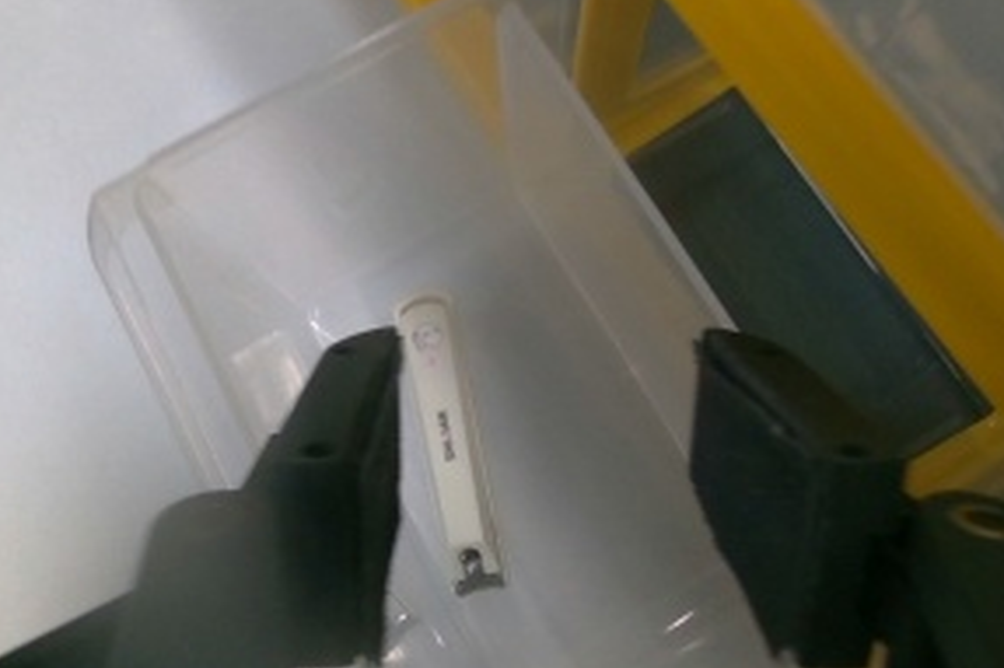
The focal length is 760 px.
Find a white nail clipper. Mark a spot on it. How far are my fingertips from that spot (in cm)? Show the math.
Where the fingertips would meet: pixel (541, 386), depth ≈ 11.2 cm
White nail clipper: pixel (425, 316), depth ≈ 18.1 cm
Forward = object depth − fingertip depth = 18.1 − 11.2 = 6.9 cm
Right of the fingertips ≈ -2.2 cm
Down from the fingertips ≈ -1.3 cm
Straight-line distance = √(forward² + right² + down²) = √(6.9² + (-2.2)² + (-1.3)²) = 7.4 cm
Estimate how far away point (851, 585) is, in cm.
7.4
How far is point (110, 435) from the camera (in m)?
0.21
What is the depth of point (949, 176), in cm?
9.2
